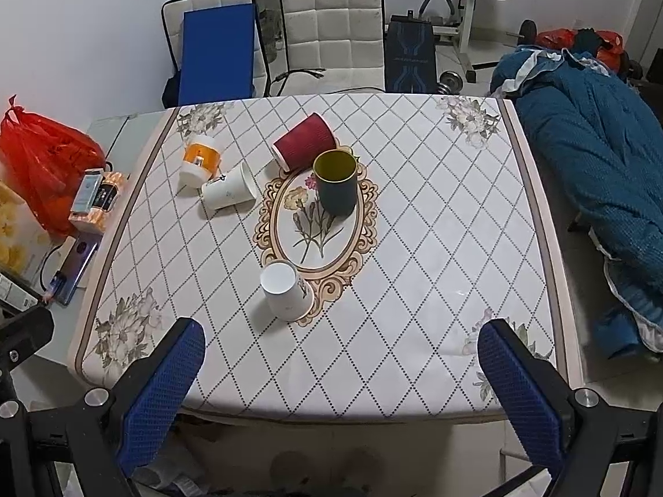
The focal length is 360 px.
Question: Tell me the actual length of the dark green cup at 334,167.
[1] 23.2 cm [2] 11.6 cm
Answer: 2

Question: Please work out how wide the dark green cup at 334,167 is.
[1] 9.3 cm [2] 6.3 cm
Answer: 2

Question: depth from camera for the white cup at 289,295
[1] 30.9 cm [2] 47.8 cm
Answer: 2

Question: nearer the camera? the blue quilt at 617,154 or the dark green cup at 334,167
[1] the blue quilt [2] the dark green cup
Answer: 2

